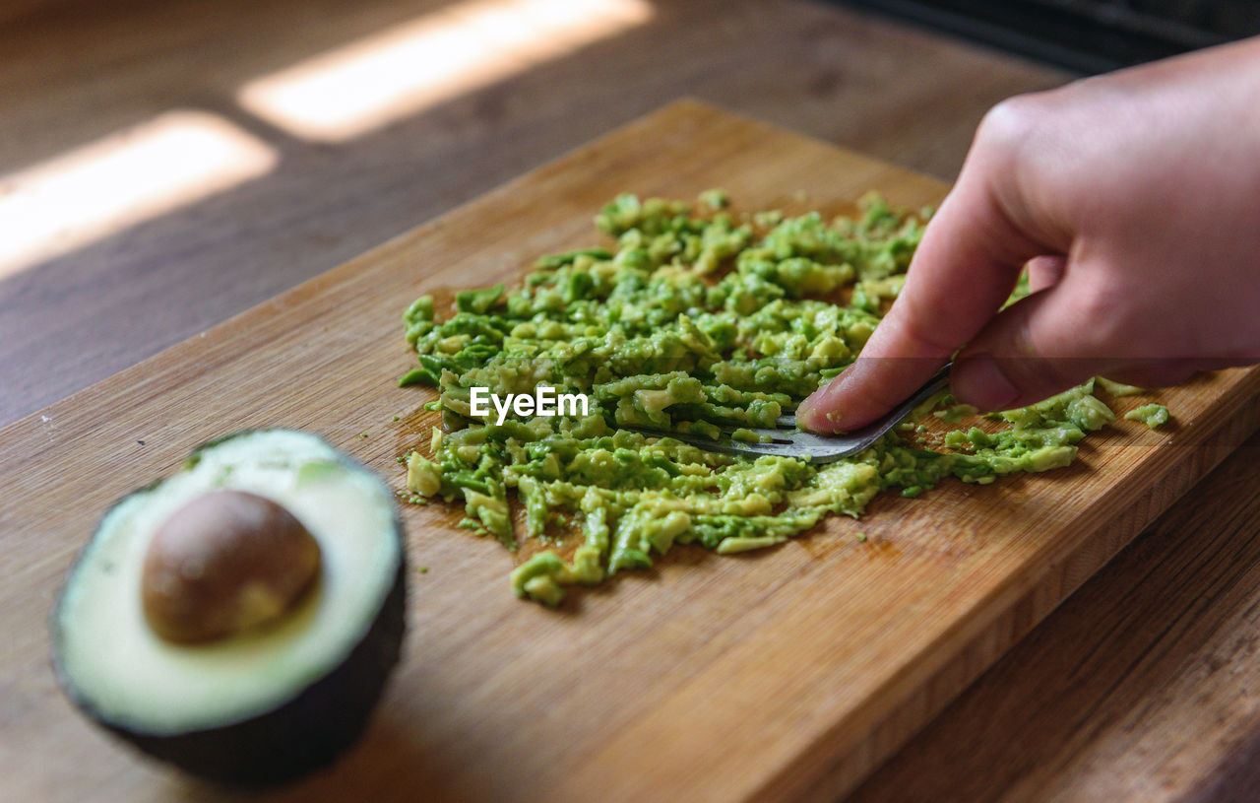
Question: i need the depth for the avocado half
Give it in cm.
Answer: 35.0 cm

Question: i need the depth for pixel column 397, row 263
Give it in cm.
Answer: 53.7 cm

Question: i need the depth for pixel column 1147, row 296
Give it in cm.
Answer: 38.3 cm

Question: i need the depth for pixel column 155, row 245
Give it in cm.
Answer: 59.6 cm

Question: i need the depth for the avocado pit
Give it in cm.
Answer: 35.1 cm

